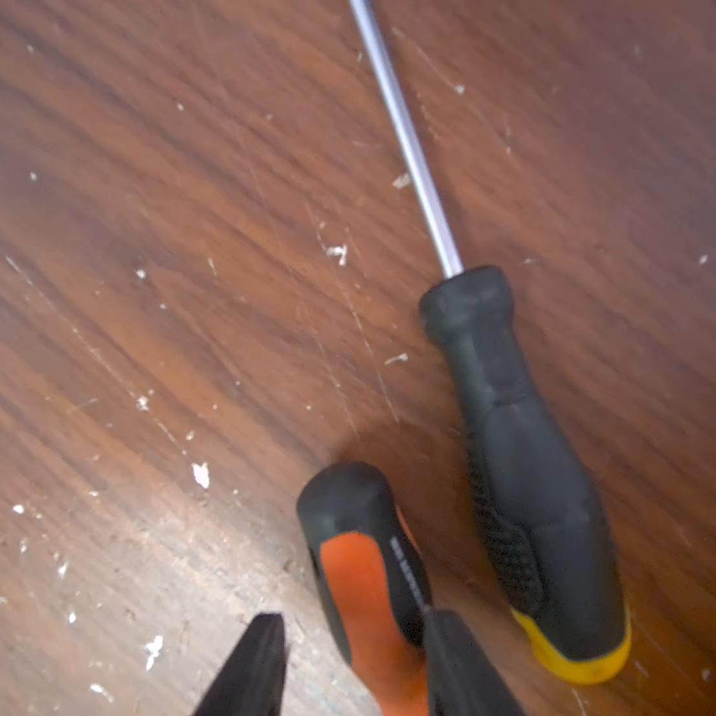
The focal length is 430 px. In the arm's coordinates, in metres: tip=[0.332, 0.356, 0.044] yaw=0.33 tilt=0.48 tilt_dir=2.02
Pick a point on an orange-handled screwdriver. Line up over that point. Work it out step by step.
Orange-handled screwdriver: pixel (367, 587)
Spot straight below the gripper: (337, 639)
Gap right in the image ≈ 0.007 m
Gap up in the image ≈ 0.010 m
Image right, in the arm's axes = (cos(yaw), sin(yaw)) = (cos(0.33), sin(0.33)) = (0.946, 0.324)
Image up, in the arm's axes = (-sin(yaw), cos(yaw)) = (-0.324, 0.946)
Move = gap right × image right + gap up × image up = 0.007 × (0.946, 0.324) + 0.010 × (-0.324, 0.946) = (0.003, 0.012) m
New position = tip + move = (0.332, 0.356) + (0.003, 0.012) = (0.335, 0.368) m
Length of the move = √(0.003² + 0.012²) = 0.012 m
Lined up already (within 0.02 m)? 0.012 < 0.02, so yes
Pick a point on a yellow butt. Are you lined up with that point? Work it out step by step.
Yellow butt: pixel (587, 667)
Spot straight below the gripper: (337, 639)
Gap right in the image ≈ 0.053 m
Gap up in the image ≈ -0.005 m
Image right, in the arm's axes = (cos(yaw), sin(yaw)) = (cos(0.33), sin(0.33)) = (0.946, 0.324)
Image up, in the arm's axes = (-sin(yaw), cos(yaw)) = (-0.324, 0.946)
Move = gap right × image right + gap up × image up = 0.053 × (0.946, 0.324) + (-0.005) × (-0.324, 0.946) = (0.052, 0.012) m
New position = tip + move = (0.332, 0.356) + (0.052, 0.012) = (0.384, 0.368) m
Length of the move = √(0.052² + 0.012²) = 0.053 m
Lined up (within 0.02 m)? 0.053 ≥ 0.02, so no
